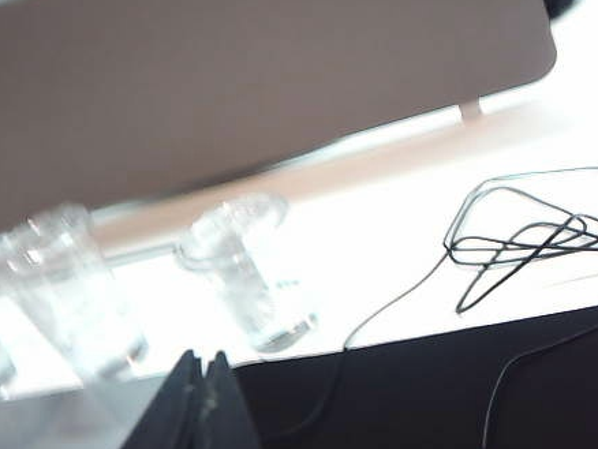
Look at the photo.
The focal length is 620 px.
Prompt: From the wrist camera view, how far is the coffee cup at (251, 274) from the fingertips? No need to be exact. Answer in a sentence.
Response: The separation between the fingertips and the coffee cup at (251, 274) measures 357 millimeters.

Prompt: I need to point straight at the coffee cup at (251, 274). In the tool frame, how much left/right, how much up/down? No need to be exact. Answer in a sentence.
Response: The alignment correction needed for the coffee cup at (251, 274) in the gripper's own frame is 7 millimeters to the left and 237 millimeters down.

